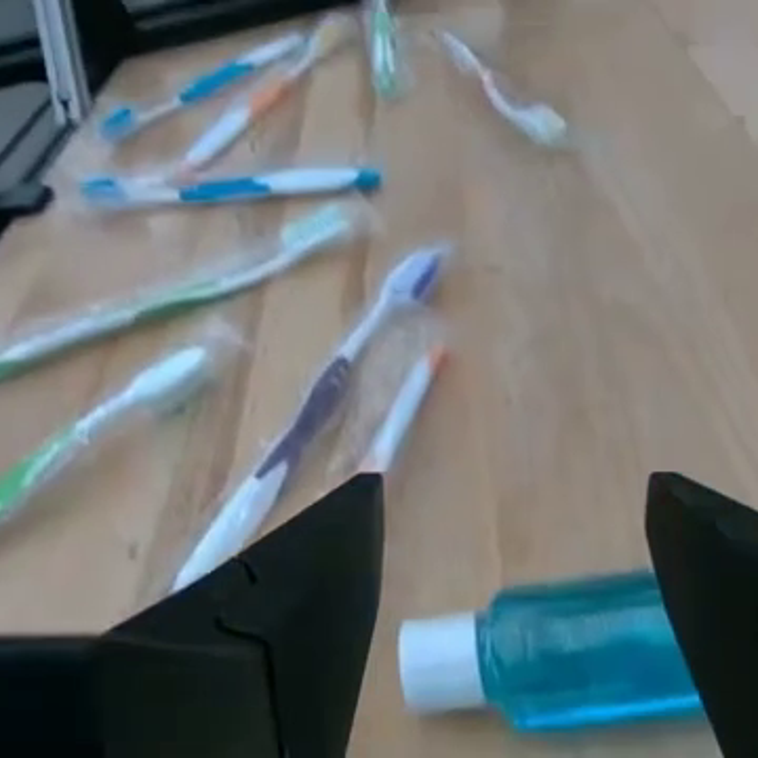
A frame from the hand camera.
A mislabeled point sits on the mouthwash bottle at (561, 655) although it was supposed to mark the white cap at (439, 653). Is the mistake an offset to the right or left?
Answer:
right
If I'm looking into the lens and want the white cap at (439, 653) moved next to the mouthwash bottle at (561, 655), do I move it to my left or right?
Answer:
left
